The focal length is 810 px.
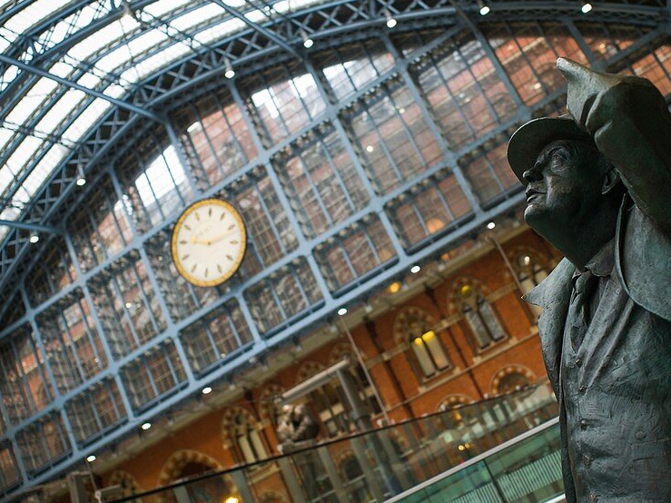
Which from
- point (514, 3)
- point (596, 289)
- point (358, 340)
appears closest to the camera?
point (596, 289)

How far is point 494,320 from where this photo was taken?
915 inches

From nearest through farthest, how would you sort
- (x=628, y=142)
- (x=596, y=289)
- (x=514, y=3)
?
(x=628, y=142), (x=596, y=289), (x=514, y=3)

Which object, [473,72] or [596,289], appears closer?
[596,289]

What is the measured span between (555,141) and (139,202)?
25628 mm

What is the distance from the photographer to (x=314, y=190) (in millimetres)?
23866

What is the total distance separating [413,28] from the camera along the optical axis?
23.1 m

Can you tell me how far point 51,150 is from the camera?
26954mm

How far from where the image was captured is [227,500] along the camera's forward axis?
5.82 meters

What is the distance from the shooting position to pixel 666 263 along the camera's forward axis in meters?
2.18

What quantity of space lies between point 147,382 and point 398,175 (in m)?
10.5

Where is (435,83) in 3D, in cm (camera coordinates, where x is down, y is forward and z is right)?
(-478, 2281, 285)

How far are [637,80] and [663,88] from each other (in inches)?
777

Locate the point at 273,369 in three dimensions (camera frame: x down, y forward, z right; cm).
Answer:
(370, 2565, -193)

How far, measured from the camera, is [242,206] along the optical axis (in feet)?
82.2

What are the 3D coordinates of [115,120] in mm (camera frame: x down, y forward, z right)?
(-4243, 26489, -7078)

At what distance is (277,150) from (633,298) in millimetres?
22619

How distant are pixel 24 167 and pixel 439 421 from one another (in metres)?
20.0

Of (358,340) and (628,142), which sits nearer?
(628,142)

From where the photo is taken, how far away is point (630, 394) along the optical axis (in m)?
2.22

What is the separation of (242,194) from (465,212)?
23.9ft

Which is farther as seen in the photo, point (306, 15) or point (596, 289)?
point (306, 15)

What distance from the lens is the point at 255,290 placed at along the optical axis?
79.6ft
